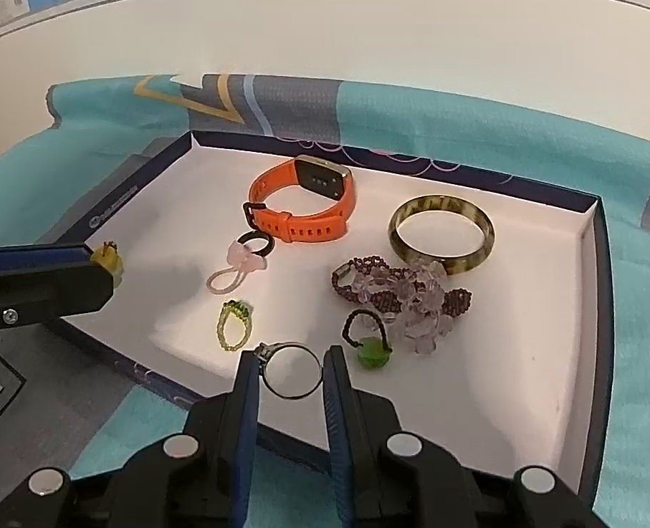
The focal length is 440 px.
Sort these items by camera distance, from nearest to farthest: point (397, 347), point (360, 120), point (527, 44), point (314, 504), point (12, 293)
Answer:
1. point (12, 293)
2. point (314, 504)
3. point (397, 347)
4. point (527, 44)
5. point (360, 120)

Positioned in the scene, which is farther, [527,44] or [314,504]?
[527,44]

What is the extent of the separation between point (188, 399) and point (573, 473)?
154mm

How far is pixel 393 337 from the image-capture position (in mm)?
201

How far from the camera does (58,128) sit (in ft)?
1.52

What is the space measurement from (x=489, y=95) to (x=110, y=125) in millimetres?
405

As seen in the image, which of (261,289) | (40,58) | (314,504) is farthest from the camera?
(40,58)

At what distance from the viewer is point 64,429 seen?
0.18m

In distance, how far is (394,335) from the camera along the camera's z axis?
0.20 meters

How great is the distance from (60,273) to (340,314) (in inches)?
5.22

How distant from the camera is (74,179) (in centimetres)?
35.4

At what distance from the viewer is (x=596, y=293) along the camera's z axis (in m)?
0.19

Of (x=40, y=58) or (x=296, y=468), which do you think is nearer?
(x=296, y=468)

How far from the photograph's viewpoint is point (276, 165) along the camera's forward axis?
0.997 ft

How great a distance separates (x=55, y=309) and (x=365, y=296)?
5.50 inches

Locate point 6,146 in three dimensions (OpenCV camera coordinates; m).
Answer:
(-0.662, -0.247, 0.721)

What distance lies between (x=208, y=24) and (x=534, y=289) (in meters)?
0.35

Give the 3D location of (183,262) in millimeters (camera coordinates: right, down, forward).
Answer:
(-84, -1, 253)

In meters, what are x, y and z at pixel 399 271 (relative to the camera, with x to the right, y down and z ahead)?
(0.039, 0.004, 0.229)

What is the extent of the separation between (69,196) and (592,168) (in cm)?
41.4

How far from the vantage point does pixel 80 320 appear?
22.5 cm

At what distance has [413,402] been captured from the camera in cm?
17.9

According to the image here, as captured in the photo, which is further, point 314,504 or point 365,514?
point 314,504
